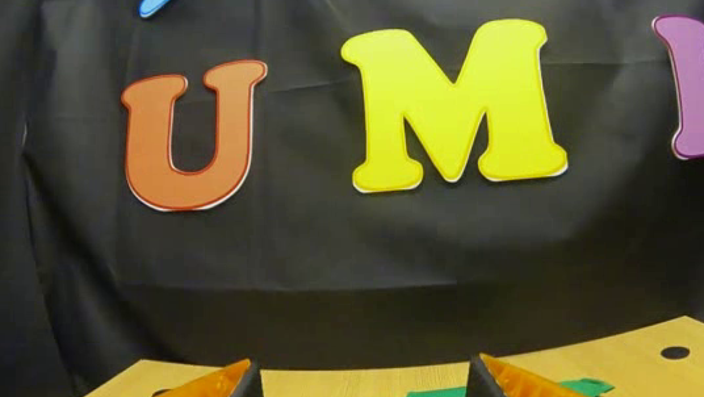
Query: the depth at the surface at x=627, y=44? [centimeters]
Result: Looks like 56.0 cm.
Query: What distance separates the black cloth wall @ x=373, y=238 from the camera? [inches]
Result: Maybe 25.3 in.
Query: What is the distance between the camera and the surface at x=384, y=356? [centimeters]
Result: Approximately 64.7 cm.
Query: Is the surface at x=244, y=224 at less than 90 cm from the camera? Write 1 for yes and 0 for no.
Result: 1
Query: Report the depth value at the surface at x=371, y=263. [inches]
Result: That's 25.2 in.
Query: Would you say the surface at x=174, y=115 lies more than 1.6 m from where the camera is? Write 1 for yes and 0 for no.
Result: 0
